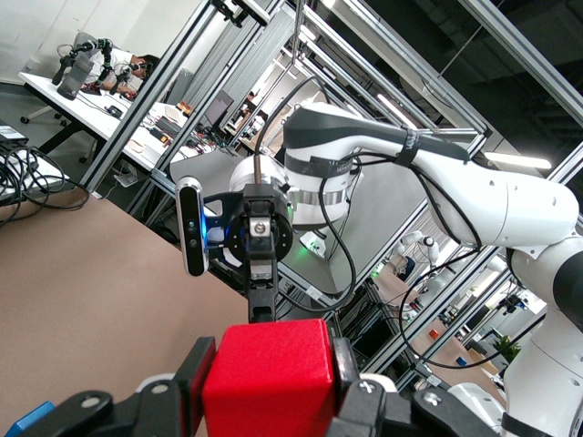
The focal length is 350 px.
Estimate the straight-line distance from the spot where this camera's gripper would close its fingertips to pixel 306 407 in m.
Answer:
0.041

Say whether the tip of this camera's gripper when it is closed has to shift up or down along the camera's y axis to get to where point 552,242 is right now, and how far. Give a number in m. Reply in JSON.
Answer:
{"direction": "up", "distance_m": 0.035}

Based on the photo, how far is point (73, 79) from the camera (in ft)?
5.631

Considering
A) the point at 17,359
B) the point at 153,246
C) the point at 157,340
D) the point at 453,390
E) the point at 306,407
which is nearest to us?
the point at 306,407

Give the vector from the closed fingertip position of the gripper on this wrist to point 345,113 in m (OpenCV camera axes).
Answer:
(0.079, -0.208, 0.306)

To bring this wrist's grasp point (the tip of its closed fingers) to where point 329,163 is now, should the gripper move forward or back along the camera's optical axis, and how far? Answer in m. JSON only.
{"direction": "forward", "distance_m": 0.309}

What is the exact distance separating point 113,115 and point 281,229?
1.969 metres

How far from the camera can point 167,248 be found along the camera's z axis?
116.0 cm

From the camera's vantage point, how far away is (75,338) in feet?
2.135

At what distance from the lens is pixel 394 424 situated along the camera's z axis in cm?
10.3

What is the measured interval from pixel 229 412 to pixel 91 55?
2.148m

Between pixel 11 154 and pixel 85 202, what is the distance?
0.212m

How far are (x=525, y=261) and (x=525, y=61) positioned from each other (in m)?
0.804

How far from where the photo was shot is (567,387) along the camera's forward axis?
0.507m

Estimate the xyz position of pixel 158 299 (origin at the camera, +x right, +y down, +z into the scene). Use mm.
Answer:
(-351, 199, 912)

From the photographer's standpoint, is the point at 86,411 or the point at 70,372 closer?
the point at 86,411

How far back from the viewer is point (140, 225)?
117.2cm

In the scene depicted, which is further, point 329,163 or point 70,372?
point 70,372

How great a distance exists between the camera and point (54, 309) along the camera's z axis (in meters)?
0.673

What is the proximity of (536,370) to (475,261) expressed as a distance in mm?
752

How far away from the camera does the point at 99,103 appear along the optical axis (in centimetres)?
199.6

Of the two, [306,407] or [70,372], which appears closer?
[306,407]

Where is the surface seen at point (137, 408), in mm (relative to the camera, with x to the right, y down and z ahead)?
(-48, 56, 106)

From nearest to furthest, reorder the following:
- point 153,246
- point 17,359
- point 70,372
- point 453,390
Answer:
1. point 17,359
2. point 70,372
3. point 453,390
4. point 153,246

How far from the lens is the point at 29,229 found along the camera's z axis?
0.799m

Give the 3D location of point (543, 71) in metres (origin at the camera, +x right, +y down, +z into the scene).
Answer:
(0.719, -0.436, 1.010)

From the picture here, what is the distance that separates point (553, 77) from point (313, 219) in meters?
0.963
